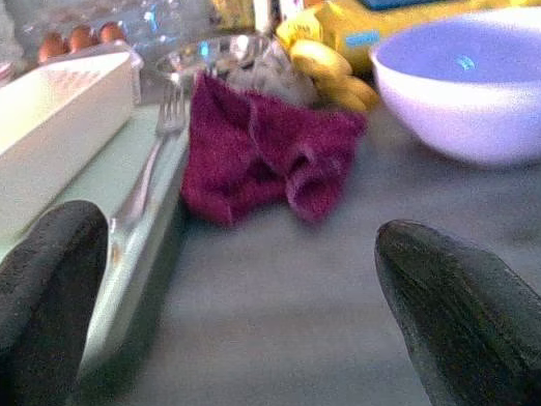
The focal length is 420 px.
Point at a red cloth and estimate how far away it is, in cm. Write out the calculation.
Location: (266, 151)
Edges: (189, 144), (343, 183)
Size in pixels = sqrt((343 - 189)^2 + (183 - 144)^2) = 159 px
Actual size: about 10.4 cm
Distance from the camera = focal length * actual size / size in pixels = 420 * 10.4 / 159 = 27.5 cm
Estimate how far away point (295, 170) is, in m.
0.250
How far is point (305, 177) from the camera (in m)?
0.241
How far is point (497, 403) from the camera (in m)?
0.060
